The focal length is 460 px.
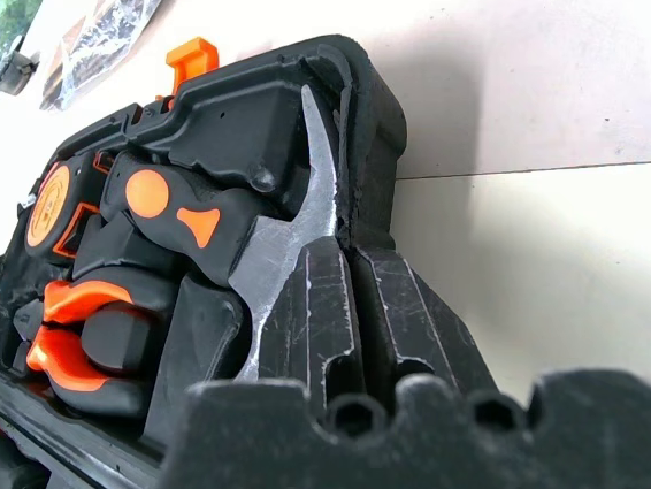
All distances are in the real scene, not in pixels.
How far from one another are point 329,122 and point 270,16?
149 millimetres

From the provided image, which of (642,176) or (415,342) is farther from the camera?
(642,176)

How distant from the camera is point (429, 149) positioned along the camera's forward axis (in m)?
0.146

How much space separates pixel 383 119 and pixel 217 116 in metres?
0.066

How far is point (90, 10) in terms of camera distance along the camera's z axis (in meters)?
0.356

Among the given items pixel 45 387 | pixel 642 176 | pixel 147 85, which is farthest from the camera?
pixel 147 85

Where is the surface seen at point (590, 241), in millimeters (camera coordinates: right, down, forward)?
(63, -1, 109)

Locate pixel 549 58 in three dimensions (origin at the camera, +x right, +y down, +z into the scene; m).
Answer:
(0.065, -0.054, 0.132)

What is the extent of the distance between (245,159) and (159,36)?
0.262 meters

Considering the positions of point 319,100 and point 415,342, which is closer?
point 415,342

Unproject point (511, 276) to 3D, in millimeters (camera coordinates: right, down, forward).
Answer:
(47, 8, 117)

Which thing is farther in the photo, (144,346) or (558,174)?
(144,346)

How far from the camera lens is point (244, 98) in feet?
0.499

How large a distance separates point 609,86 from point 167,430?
0.154m

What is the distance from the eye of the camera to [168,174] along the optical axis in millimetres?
162

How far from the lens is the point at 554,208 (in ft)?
0.380

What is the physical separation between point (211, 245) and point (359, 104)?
6.0 centimetres

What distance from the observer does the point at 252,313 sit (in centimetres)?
12.1

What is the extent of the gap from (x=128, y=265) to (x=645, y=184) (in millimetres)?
162

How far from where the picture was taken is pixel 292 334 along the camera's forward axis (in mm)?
67

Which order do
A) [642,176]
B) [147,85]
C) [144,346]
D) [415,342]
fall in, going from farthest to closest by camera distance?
[147,85] > [144,346] > [642,176] > [415,342]

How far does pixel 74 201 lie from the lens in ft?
0.723

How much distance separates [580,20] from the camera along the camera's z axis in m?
0.130
